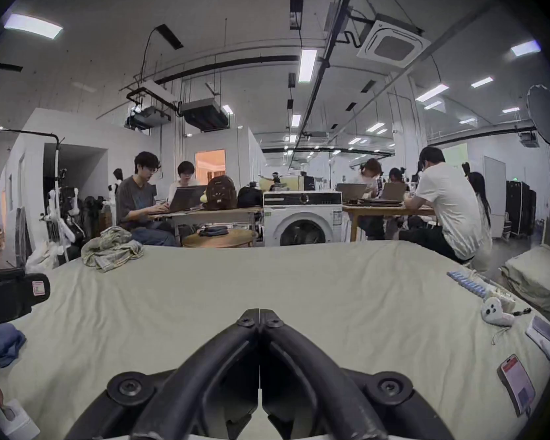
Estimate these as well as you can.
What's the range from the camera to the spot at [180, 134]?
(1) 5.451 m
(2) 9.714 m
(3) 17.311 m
(1) 5.451 m
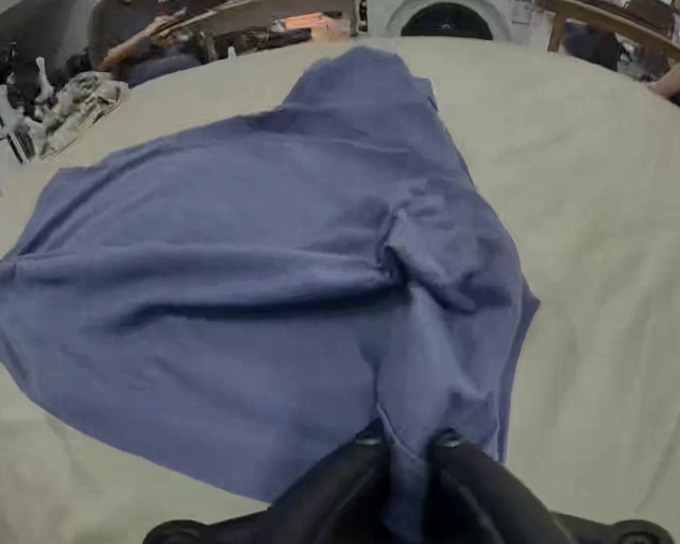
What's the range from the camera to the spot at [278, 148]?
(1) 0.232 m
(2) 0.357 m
(1) 0.232 m
